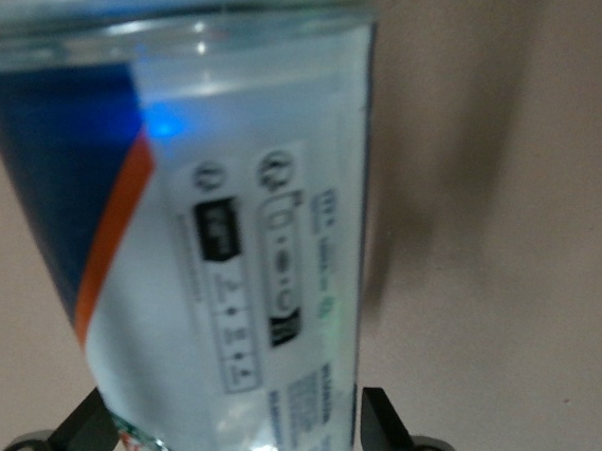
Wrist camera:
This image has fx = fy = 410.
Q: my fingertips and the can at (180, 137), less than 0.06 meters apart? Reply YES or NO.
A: NO
